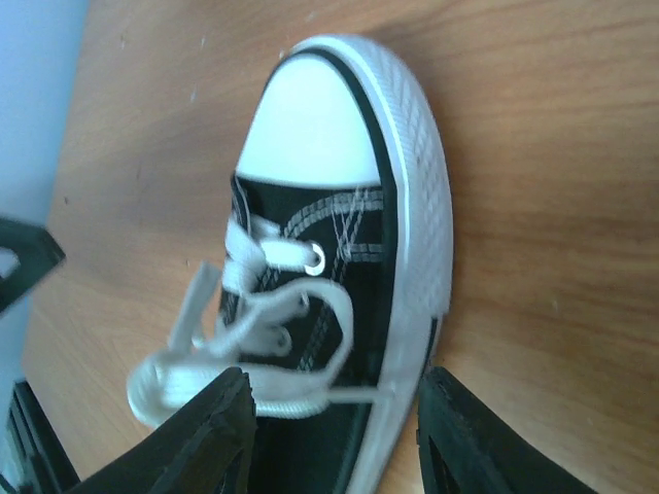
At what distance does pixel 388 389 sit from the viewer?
0.382 feet

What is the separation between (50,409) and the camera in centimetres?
43.7

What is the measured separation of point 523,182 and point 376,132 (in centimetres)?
4.6

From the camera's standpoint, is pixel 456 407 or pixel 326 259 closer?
pixel 456 407

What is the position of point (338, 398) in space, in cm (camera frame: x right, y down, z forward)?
(0.2, 4.2, 11.0)

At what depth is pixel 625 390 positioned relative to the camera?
95 millimetres

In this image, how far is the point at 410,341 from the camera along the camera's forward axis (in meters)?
0.116

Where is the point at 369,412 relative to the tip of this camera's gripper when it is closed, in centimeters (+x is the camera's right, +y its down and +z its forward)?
(1.0, 1.4, 2.1)

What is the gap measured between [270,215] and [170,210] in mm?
176

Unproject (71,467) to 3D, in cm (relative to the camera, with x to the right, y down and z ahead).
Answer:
(-25.0, 21.5, 38.7)

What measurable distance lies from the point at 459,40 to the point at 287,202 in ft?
0.269

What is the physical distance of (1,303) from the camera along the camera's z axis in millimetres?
159

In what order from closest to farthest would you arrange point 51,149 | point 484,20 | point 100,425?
point 484,20 < point 100,425 < point 51,149

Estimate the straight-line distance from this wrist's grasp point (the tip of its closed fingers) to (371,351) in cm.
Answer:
2.4

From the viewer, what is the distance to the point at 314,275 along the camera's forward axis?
0.126 meters

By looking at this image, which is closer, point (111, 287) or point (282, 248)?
point (282, 248)

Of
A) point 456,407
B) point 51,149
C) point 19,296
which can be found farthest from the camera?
point 51,149

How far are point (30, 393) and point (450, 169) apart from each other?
0.648 metres

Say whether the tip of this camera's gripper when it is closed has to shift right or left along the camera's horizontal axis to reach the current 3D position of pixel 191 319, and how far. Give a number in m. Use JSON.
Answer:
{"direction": "left", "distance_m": 0.048}

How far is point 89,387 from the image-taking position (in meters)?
0.361

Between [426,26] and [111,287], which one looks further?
[111,287]

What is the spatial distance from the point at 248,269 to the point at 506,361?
0.272 feet

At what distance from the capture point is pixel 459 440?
65 millimetres

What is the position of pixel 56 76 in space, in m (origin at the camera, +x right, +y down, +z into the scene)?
(-0.421, -0.261, 0.613)

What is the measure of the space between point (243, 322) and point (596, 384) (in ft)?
0.322

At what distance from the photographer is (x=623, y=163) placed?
0.101 meters

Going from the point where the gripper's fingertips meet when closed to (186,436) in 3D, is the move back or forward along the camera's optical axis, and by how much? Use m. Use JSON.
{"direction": "back", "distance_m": 0.035}
